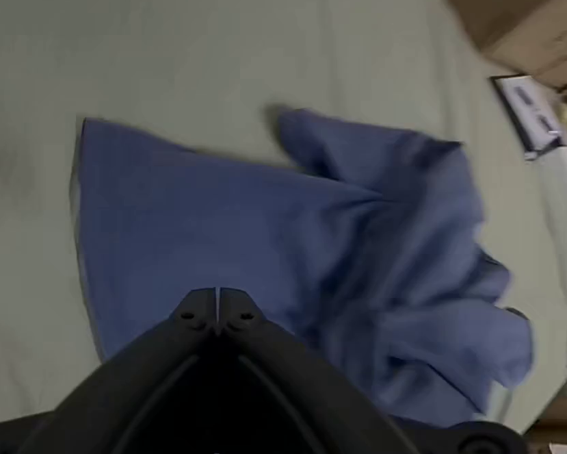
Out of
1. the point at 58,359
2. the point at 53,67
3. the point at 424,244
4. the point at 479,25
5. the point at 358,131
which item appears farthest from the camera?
the point at 479,25

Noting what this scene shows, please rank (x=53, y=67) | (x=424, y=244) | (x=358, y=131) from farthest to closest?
1. (x=358, y=131)
2. (x=424, y=244)
3. (x=53, y=67)

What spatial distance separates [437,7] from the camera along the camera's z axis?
58.0 cm

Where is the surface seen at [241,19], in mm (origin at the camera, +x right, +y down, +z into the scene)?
(-37, -196, 331)

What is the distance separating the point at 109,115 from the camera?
0.247 metres

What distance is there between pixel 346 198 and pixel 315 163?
40 millimetres

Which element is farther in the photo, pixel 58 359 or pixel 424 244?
pixel 424 244

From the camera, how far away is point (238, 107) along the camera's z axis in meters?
0.306

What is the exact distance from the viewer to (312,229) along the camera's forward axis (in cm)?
30.8

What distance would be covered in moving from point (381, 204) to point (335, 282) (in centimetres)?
8.1

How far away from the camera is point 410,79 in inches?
17.87

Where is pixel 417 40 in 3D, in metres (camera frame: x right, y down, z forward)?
(0.203, -0.254, 0.497)

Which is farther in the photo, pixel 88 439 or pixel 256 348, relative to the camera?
pixel 256 348

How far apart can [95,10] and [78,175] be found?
0.146 m

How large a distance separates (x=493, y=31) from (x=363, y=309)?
58.9 cm

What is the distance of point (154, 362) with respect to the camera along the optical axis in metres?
0.079

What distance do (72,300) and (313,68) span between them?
0.300m

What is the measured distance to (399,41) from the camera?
468mm

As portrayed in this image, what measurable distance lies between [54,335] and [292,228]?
18.3cm

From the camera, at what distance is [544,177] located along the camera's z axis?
61.6cm

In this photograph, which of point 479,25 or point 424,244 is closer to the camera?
point 424,244

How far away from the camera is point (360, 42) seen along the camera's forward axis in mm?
420

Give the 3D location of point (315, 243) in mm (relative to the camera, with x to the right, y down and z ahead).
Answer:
(25, 13, 307)
